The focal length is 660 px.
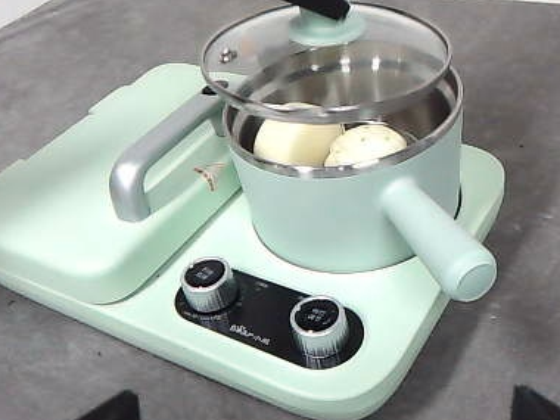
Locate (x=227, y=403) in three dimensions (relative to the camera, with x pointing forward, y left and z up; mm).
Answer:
(436, 35, -128)

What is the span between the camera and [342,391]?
362 millimetres

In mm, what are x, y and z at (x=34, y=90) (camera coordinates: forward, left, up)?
(849, 298, 145)

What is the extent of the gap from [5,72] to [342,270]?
652 millimetres

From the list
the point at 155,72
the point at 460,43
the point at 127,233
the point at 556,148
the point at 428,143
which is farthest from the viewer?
the point at 460,43

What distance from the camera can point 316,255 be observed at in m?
0.429

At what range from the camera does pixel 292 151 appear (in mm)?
442

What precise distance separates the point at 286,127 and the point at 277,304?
11.8 centimetres

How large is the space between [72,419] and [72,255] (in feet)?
0.363

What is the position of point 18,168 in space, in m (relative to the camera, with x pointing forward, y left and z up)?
(0.544, 0.205, 0.032)

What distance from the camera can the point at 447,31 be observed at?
77.6 cm

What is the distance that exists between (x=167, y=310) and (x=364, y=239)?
13.7 cm

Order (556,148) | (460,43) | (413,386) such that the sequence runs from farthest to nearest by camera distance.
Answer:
(460,43), (556,148), (413,386)

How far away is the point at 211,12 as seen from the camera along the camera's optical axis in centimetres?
94.0

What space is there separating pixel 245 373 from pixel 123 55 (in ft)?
1.973

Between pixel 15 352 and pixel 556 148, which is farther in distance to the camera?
pixel 556 148

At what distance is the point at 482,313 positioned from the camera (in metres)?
0.453

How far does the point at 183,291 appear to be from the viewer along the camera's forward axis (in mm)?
442

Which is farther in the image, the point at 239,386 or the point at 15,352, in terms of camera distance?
the point at 15,352

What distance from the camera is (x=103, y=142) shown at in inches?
21.65

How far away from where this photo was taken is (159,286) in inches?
17.88

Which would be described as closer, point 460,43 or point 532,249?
point 532,249
